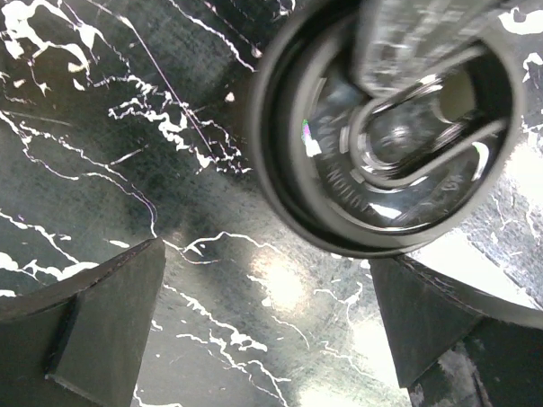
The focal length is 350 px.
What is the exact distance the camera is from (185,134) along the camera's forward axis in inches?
7.46

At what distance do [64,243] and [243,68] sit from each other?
0.449 ft

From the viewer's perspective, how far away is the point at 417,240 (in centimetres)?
11.1

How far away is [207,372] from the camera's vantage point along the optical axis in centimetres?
22.9

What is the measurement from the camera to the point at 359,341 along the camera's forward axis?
0.802ft

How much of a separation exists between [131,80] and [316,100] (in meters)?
0.124

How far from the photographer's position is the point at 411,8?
0.070m

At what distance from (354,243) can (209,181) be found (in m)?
0.110

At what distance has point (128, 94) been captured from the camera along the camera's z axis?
0.180 meters

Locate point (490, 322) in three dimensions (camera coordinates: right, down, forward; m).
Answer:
(0.044, 0.024, 0.069)

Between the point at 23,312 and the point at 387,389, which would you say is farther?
the point at 387,389

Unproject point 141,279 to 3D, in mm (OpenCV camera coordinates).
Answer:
(-45, 26, 121)

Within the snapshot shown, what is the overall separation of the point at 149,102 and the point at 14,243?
10.6 cm

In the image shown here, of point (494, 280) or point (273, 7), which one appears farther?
point (494, 280)

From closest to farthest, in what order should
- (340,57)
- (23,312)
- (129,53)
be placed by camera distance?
(23,312) → (340,57) → (129,53)

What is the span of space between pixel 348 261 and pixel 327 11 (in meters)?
0.162

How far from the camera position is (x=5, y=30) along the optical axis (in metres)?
0.164

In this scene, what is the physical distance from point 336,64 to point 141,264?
0.090m

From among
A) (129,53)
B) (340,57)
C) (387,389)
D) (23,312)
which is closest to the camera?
(23,312)

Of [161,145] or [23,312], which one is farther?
[161,145]

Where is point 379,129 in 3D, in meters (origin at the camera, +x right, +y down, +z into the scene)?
(0.031, -0.021, 0.101)

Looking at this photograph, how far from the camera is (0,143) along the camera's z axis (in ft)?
0.576

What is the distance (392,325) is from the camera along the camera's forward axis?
12.4 centimetres
